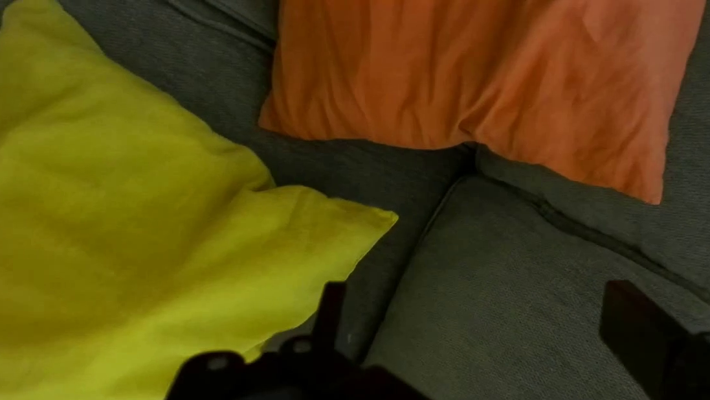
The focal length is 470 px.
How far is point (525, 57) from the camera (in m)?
0.39
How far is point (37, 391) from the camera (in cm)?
34.1
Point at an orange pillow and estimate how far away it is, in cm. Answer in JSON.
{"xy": [483, 70], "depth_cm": 40.7}
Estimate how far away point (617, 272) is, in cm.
47.5
